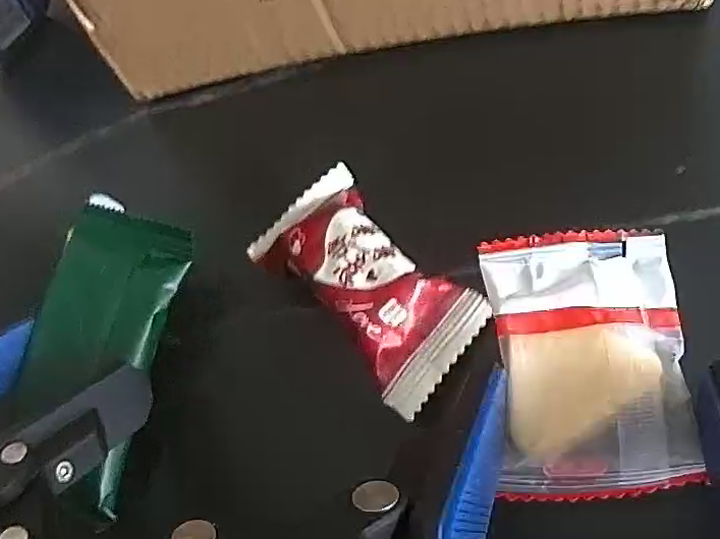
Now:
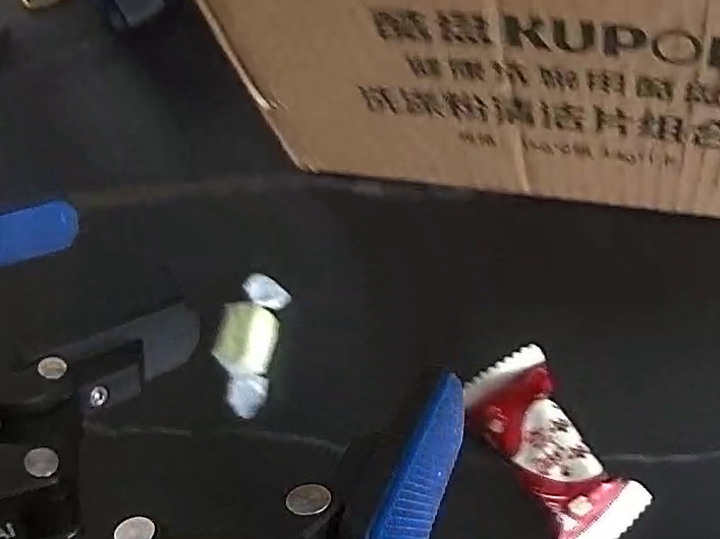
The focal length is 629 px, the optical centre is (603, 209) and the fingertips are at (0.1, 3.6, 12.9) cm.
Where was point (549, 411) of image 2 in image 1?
[352, 218]
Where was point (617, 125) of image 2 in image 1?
out of view
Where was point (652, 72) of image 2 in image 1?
out of view
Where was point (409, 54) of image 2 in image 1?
out of view
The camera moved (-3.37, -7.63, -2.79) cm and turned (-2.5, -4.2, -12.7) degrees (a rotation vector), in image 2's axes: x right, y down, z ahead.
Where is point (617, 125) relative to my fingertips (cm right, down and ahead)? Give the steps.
Match in image 1: out of view, so can't triangulate
Depth ~ 19.0 cm
Right of the camera = (x - centre x) * depth / focal length = (617 - 603) * 19.0 / 629 = 0.4 cm
Down from the camera = (y - centre y) * depth / focal length = (125 - 209) * 19.0 / 629 = -2.5 cm
Offset = (right, down, depth) - fingertips = (0.4, -2.5, 19.0) - (0.1, 3.6, 12.9) = (0.3, -6.1, 6.1) cm
Would closing now pinch that exact spot? no
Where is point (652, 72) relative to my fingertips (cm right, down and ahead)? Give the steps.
Match in image 1: out of view, so can't triangulate
Depth ~ 16.7 cm
Right of the camera = (x - centre x) * depth / focal length = (652 - 603) * 16.7 / 629 = 1.3 cm
Down from the camera = (y - centre y) * depth / focal length = (72 - 209) * 16.7 / 629 = -3.6 cm
Offset = (right, down, depth) - fingertips = (1.3, -3.6, 16.7) - (0.1, 3.6, 12.9) = (1.2, -7.2, 3.8) cm
Would closing now pinch that exact spot? no
